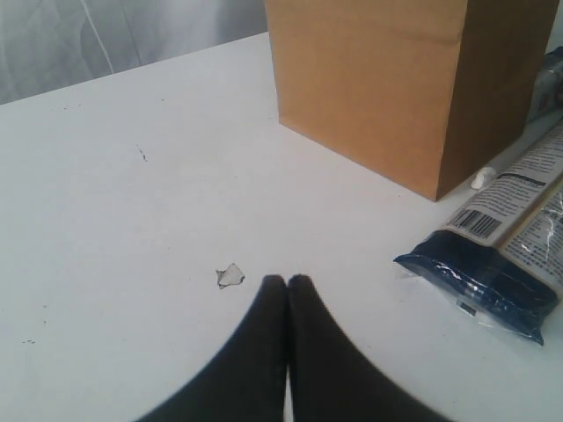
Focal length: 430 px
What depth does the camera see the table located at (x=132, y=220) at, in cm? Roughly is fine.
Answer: 39 cm
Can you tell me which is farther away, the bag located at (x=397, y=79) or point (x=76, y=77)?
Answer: Point (x=76, y=77)
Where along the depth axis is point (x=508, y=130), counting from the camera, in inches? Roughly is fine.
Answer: 15 in
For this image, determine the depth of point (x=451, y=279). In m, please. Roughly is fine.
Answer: 0.27 m
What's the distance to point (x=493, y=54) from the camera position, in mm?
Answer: 307 mm
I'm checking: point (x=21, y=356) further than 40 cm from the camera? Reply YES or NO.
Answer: NO
